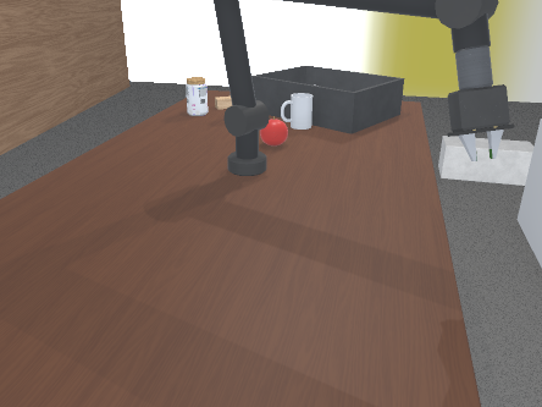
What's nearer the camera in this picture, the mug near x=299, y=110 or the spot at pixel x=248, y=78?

the spot at pixel x=248, y=78

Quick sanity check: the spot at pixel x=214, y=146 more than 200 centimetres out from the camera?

no

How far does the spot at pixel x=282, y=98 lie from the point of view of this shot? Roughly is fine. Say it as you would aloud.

one hundred fifty-one centimetres

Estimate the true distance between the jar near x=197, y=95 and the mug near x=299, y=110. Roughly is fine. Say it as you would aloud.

thirty-five centimetres

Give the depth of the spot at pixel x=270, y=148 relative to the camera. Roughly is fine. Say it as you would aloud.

one hundred twenty-six centimetres

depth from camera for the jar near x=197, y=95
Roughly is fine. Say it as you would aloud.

one hundred fifty-two centimetres

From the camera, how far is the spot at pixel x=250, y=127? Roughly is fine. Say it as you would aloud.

one hundred four centimetres

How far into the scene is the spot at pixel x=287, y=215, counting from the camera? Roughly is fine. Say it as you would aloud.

ninety centimetres

